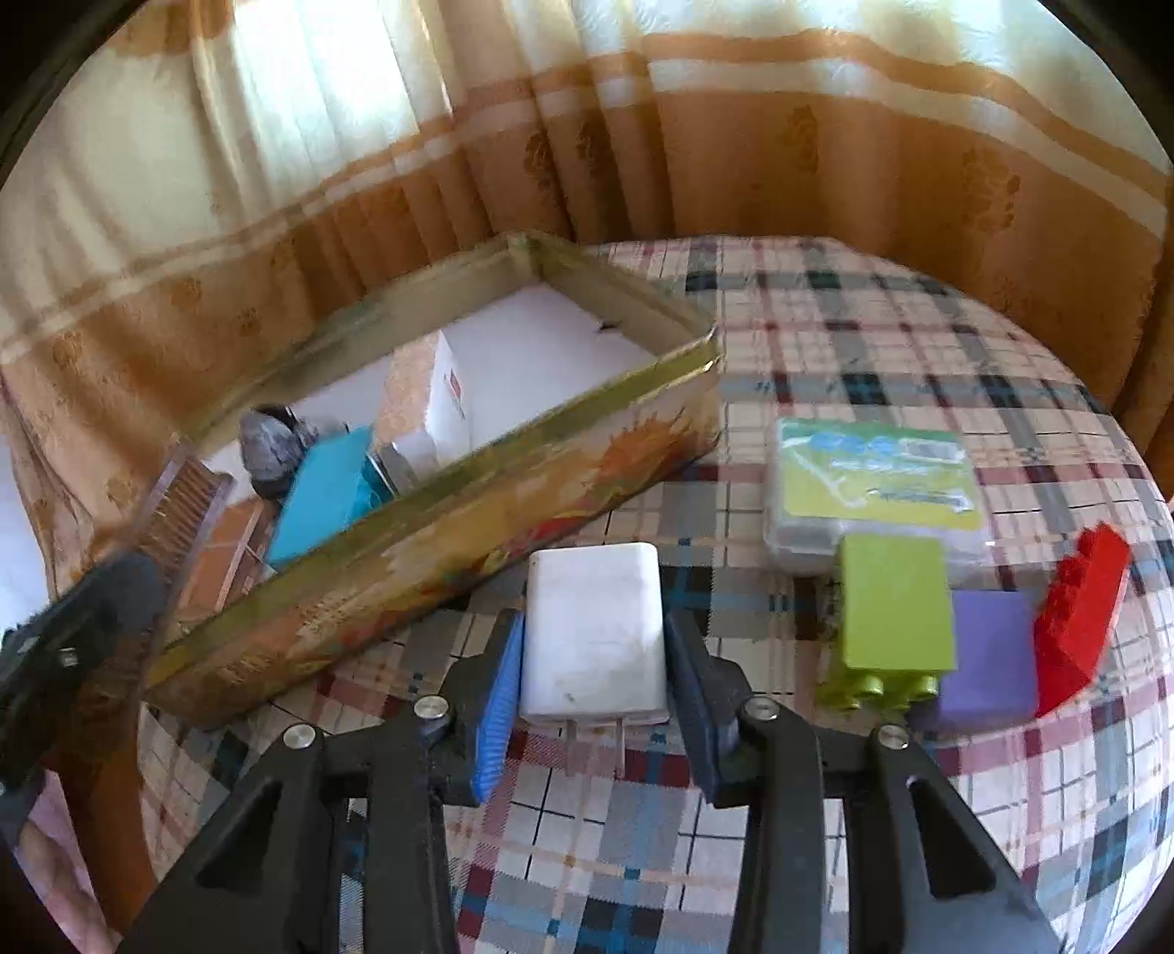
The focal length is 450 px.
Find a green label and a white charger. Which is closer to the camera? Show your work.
Green label: pixel (837, 468), depth ≈ 12.6 cm
White charger: pixel (593, 660), depth ≈ 10.5 cm
Compare the depths: 10.5 < 12.6
Closer to the camera: white charger
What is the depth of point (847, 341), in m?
0.200
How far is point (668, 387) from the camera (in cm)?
14.1
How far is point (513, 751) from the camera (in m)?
0.120
